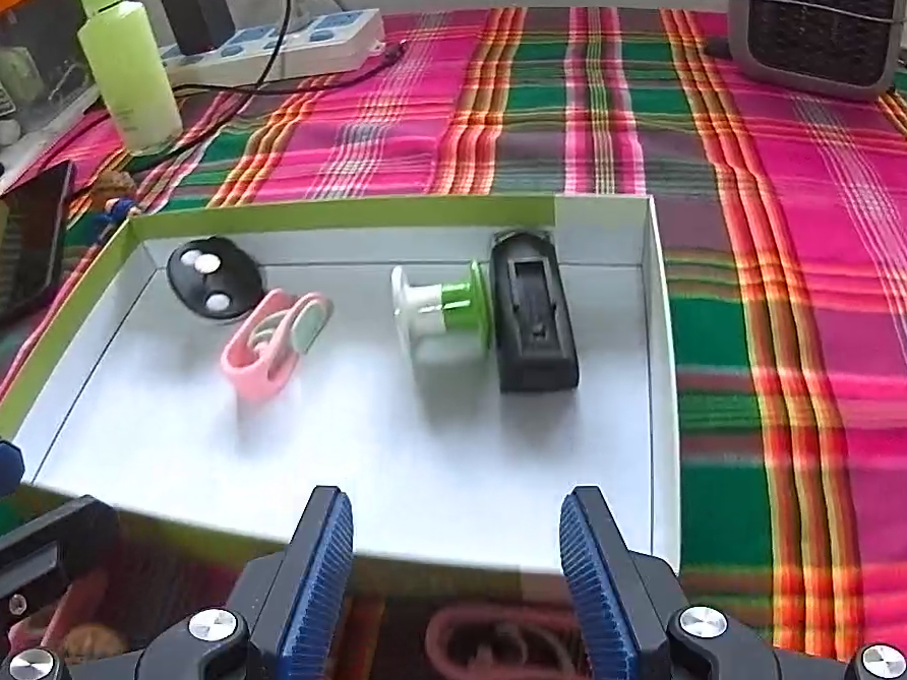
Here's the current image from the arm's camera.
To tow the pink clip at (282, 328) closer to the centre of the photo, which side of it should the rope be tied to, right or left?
right
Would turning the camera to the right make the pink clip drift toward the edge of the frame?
yes
